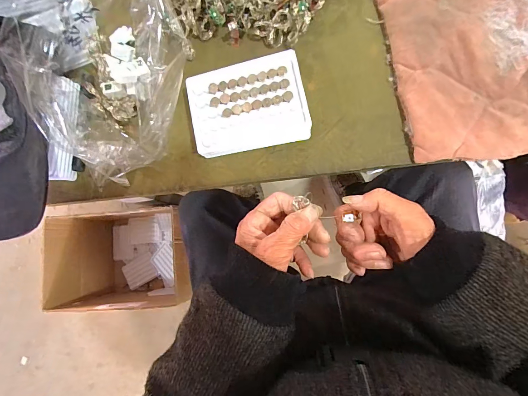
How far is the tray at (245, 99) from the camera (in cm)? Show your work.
Edge pixels: (190, 116), (305, 94)
Physical size ~ 13.6 cm
Size in pixels = sqrt((305 - 190)**2 + (116 - 94)**2) = 117 px
Focal length ~ 300 px
Distance = focal length * physical size / size in pixels = 300 * 13.6 / 117 = 34.9 cm
